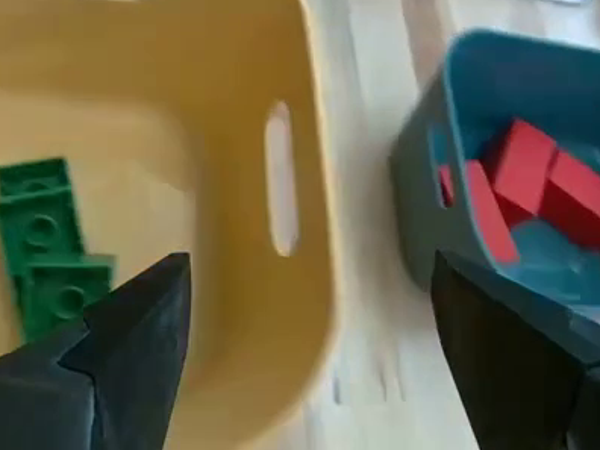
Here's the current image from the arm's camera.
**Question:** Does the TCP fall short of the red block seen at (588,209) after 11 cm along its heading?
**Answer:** yes

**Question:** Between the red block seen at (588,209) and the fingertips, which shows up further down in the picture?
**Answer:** the fingertips

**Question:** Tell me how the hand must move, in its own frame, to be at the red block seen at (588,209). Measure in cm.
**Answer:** right: 18.7 cm, down: 5.7 cm, forward: 17.7 cm

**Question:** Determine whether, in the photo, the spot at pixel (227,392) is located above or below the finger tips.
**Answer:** below

